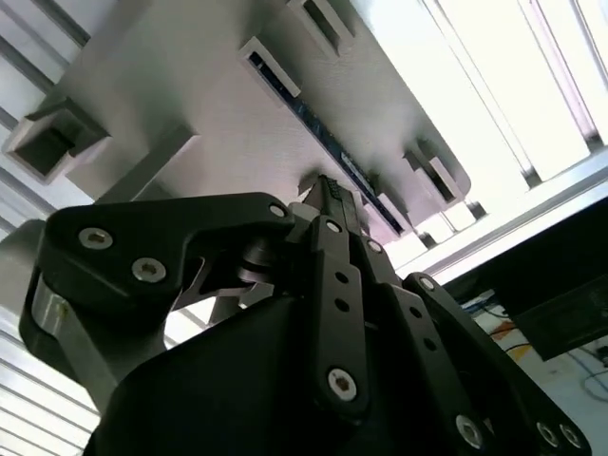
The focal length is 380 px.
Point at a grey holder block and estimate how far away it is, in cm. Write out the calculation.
Location: (55, 138)
Edge pixels: (27, 171), (84, 111)
Span in the image = sqrt((84 - 27)^2 + (171 - 111)^2) = 83 px
True span: about 4.8 cm
Depth = focal length * true span / span in the image = 380 * 4.8 / 83 = 22.0 cm
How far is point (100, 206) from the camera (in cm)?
8.4
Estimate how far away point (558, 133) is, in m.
0.230
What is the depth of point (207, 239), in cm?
9.7
